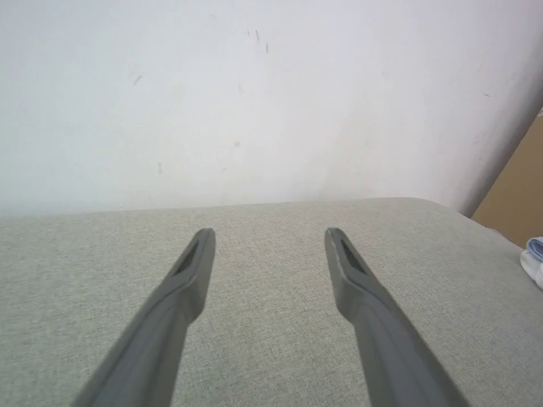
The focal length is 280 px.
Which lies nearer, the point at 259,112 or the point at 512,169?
the point at 259,112

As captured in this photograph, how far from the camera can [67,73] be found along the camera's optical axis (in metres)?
0.341

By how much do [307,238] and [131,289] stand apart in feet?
0.587

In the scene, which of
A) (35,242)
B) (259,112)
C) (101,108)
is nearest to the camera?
(35,242)

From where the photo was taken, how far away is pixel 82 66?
34.4 cm

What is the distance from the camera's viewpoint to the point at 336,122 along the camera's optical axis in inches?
21.94

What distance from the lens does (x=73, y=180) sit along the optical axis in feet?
1.359

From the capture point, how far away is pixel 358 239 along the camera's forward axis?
0.330 meters

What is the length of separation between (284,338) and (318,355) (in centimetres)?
2.5

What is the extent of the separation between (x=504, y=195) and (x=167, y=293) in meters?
1.098

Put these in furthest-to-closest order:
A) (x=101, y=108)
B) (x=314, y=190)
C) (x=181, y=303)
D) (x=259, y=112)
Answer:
1. (x=314, y=190)
2. (x=259, y=112)
3. (x=101, y=108)
4. (x=181, y=303)

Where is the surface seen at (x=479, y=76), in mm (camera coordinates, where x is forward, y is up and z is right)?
(655, 317, 515)

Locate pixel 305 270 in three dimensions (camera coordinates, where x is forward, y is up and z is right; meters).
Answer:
(0.265, -0.063, 0.031)

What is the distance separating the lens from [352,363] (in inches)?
7.48

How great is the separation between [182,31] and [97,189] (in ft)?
0.874

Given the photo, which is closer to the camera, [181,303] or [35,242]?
[181,303]

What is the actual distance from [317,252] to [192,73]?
0.309 meters

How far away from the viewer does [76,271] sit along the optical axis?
0.746ft

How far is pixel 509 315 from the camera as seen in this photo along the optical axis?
10.19 inches

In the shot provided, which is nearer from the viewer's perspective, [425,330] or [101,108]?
[425,330]

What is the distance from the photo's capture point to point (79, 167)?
1.338ft

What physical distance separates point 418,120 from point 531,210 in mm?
499

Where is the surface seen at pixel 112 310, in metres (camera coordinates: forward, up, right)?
(0.199, -0.075, -0.112)
